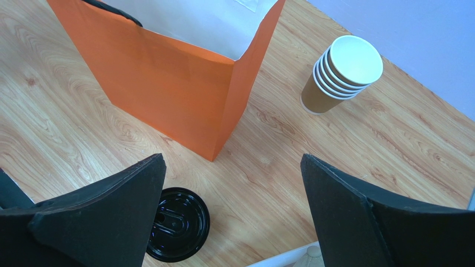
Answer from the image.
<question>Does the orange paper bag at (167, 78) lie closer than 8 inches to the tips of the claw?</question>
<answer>yes</answer>
